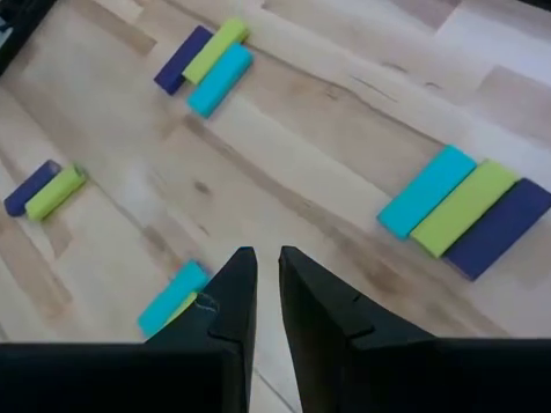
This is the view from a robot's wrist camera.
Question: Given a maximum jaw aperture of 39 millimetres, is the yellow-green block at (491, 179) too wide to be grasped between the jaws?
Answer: No.

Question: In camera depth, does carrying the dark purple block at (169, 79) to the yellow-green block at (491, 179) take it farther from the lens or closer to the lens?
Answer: closer

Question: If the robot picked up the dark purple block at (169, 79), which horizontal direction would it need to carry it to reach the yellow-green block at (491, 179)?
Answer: right

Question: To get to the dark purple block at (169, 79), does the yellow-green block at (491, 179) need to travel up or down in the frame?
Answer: up

